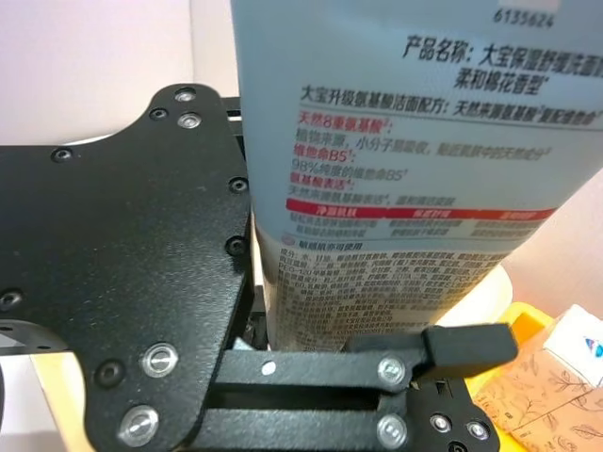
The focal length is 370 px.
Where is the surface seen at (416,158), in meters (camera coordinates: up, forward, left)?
(0.014, 0.078, -0.024)

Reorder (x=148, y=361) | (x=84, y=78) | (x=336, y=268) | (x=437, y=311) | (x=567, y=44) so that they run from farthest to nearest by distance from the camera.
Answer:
(x=84, y=78), (x=437, y=311), (x=336, y=268), (x=148, y=361), (x=567, y=44)

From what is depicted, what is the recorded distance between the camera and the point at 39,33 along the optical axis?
1.464 feet

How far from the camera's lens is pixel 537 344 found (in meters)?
0.264

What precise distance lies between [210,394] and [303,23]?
0.079 metres

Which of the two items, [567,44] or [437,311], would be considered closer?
[567,44]

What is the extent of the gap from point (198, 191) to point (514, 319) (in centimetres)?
31.2

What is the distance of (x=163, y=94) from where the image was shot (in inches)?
5.46

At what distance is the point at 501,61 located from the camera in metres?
0.064

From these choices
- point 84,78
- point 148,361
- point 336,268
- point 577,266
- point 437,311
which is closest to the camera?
point 148,361

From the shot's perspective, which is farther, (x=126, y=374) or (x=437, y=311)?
(x=437, y=311)

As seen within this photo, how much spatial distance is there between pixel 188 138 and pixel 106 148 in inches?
0.74

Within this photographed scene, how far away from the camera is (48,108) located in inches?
19.79

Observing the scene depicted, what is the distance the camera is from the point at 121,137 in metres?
0.089

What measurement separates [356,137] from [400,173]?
0.046ft

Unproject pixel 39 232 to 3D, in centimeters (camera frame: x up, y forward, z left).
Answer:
(-0.1, 7.2, 5.2)

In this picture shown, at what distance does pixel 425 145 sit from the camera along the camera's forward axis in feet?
0.249

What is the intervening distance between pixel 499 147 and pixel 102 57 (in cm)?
57.3

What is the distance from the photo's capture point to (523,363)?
26.0cm

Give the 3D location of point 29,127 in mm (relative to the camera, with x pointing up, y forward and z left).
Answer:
(136, 506, 377)

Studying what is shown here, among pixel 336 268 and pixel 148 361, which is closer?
pixel 148 361

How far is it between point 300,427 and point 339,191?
52 mm

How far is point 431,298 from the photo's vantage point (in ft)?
0.391
